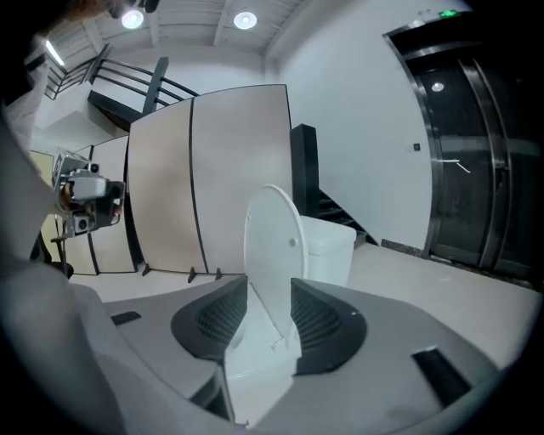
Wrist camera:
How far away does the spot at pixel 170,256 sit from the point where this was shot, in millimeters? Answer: I'd say 1169 mm.
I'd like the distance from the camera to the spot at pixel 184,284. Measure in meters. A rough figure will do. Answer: 1.05 m, roughly.
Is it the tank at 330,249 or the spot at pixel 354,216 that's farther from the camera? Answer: the spot at pixel 354,216
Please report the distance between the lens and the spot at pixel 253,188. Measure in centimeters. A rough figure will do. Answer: Around 104 cm.
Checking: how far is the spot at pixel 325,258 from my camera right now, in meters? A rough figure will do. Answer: 0.21 m from the camera.
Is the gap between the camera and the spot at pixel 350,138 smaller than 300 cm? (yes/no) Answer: Yes.
